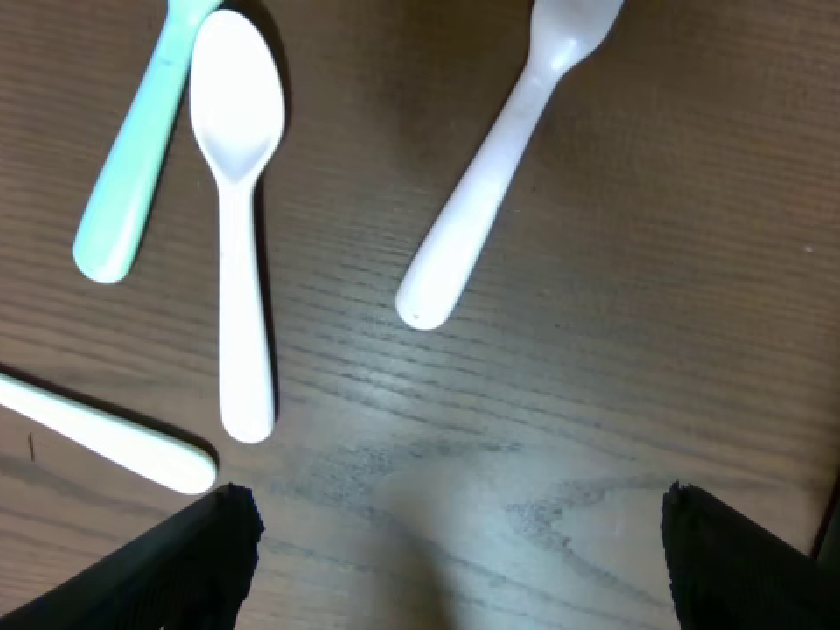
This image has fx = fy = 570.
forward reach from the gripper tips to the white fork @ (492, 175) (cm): 13
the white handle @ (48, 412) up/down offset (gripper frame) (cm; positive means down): +7
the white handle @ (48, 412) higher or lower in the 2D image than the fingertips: higher
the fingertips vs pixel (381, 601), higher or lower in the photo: higher
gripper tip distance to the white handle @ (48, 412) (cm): 22
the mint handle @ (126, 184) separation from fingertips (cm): 18
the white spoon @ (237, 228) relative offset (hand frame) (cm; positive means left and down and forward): [+8, -1, +13]
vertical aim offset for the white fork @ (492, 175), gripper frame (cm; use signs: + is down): -3
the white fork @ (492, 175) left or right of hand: right
